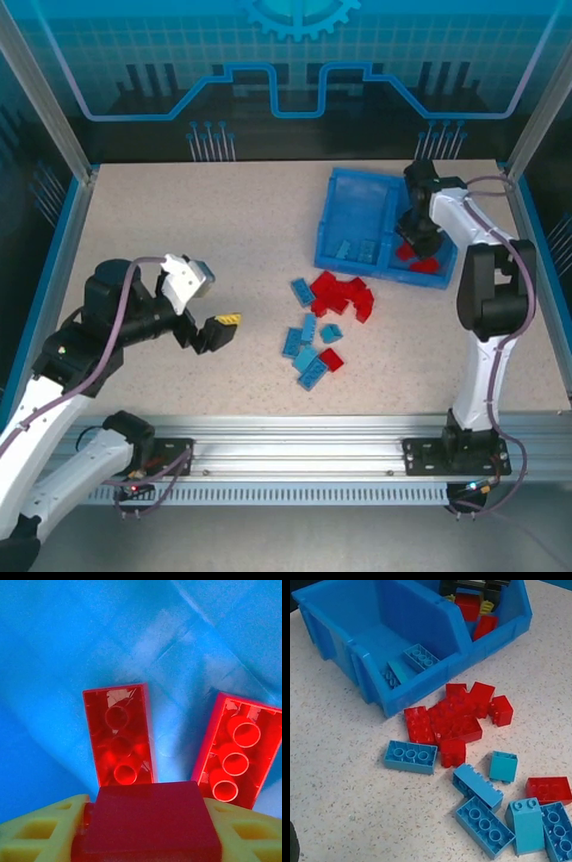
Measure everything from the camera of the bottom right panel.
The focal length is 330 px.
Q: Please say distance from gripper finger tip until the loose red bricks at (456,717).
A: Distance is 0.356 m.
